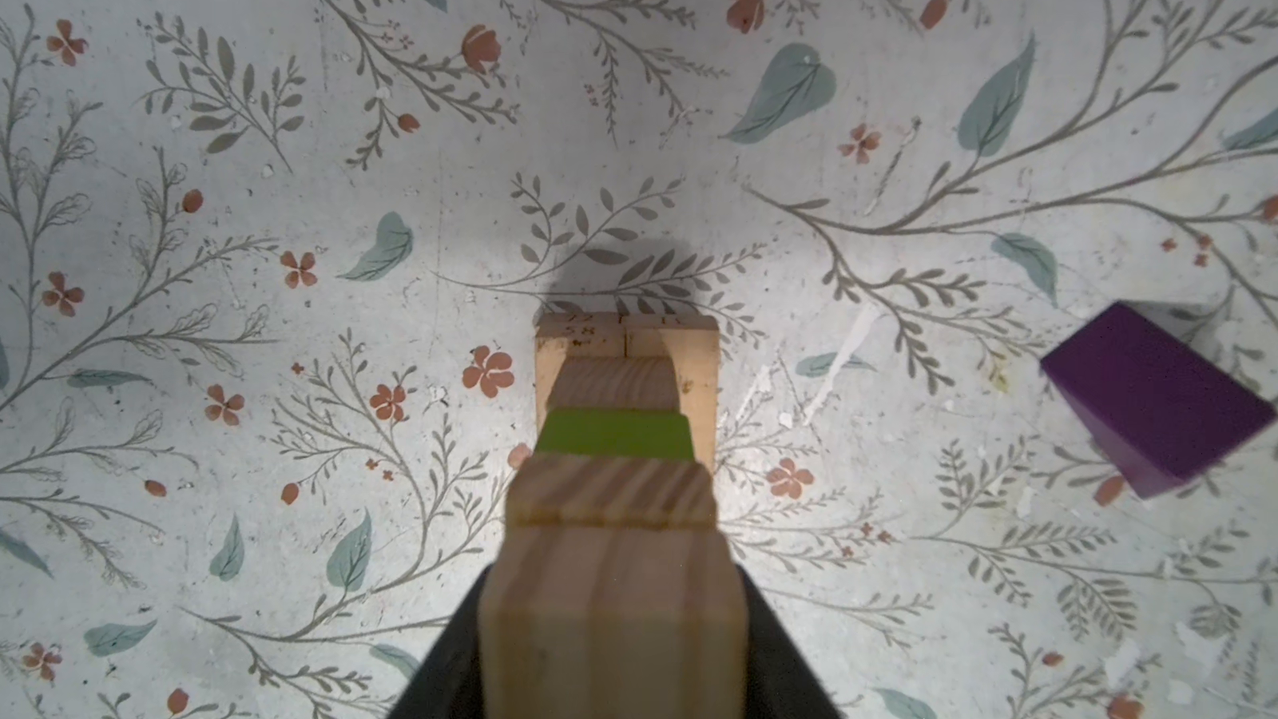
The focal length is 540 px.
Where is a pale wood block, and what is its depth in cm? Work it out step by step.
Pixel: (613, 612)
Opposite edges: (479, 651), (746, 651)
Size in pixels = 746 - 479 = 267 px
Physical size ≈ 3.0 cm
Depth = focal length × physical size / size in pixels = 540 × 3.0 / 267 = 6.1 cm
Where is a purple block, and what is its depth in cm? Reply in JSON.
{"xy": [1166, 412], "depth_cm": 14.8}
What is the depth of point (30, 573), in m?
0.201
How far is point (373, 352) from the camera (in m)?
0.178
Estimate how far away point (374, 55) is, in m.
0.161
